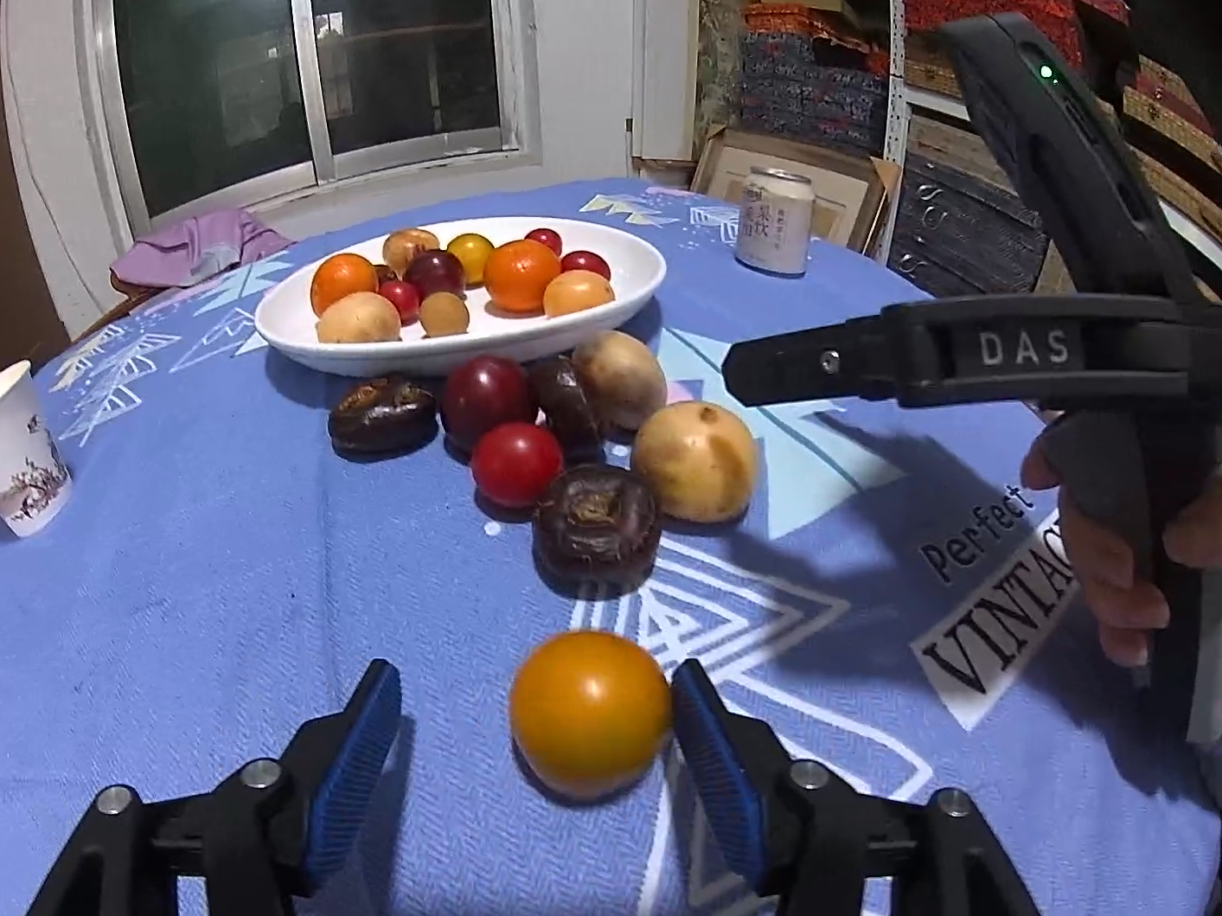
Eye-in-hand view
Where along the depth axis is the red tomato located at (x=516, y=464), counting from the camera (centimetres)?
about 17.6 cm
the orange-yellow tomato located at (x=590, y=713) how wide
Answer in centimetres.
about 3.6 cm
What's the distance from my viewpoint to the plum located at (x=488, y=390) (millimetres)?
about 193 mm
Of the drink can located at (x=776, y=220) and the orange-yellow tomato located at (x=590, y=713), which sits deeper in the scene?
the drink can
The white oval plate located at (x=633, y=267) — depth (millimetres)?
about 313 mm
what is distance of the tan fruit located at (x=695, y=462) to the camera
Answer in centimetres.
about 16.2 cm
